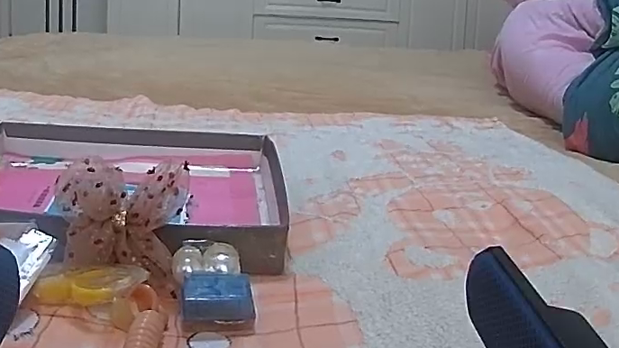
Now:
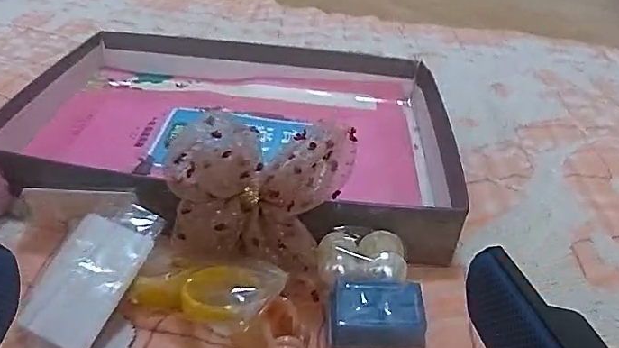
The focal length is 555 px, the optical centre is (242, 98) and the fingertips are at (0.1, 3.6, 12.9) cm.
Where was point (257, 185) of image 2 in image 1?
[123, 211]
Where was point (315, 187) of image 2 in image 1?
[164, 208]
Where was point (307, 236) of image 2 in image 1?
[163, 248]
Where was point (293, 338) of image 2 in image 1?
[153, 311]
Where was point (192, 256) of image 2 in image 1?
[78, 265]
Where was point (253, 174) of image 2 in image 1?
[119, 201]
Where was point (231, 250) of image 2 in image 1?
[107, 260]
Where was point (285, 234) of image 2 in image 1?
[146, 247]
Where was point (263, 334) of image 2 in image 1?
[131, 310]
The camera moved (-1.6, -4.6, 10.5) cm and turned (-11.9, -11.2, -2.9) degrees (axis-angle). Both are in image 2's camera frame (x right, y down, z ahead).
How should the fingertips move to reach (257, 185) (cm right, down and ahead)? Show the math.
In image 1: (123, 211)
Lens distortion: small
Without the rotation = (123, 211) rotated by (11.9, 11.2, 2.9) degrees = (232, 90)
Shift in y = 90 - 185 = -95 px
Pixels from centre = 90 - 98 = -8 px
Depth = (focal length * move down - pixels from centre * move ahead) / shift = (555 * (-4.6) - (-8) * 10.5) / (-95) = (-2553 - (-84)) / (-95) = -2469 / (-95) = 26.0 cm
Right of the camera = (x - centre x) * depth / focal length = (257 - 242) * 26.0 / 555 = 0.7 cm
Down from the camera = (y - centre y) * depth / focal length = (185 - 98) * 26.0 / 555 = 4.1 cm
From the fingertips = (right, down, depth) - fingertips = (0.7, 4.1, 26.0) - (0.1, 3.6, 12.9) = (0.6, 0.5, 13.1) cm
Between the fingers? no
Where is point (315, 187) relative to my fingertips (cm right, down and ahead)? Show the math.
In image 1: (164, 208)
Lens distortion: small
Without the rotation = (164, 208) rotated by (11.9, 11.2, 2.9) degrees = (271, 89)
Shift in y = 89 - 187 = -98 px
Pixels from centre = 89 - 98 = -9 px
Depth = (focal length * move down - pixels from centre * move ahead) / shift = (555 * (-4.6) - (-9) * 10.5) / (-98) = (-2553 - (-94.5)) / (-98) = -2458.5 / (-98) = 25.1 cm
Right of the camera = (x - centre x) * depth / focal length = (315 - 242) * 25.1 / 555 = 3.3 cm
Down from the camera = (y - centre y) * depth / focal length = (187 - 98) * 25.1 / 555 = 4.0 cm
From the fingertips = (right, down, depth) - fingertips = (3.3, 4.0, 25.1) - (0.1, 3.6, 12.9) = (3.2, 0.4, 12.2) cm
Between the fingers? no
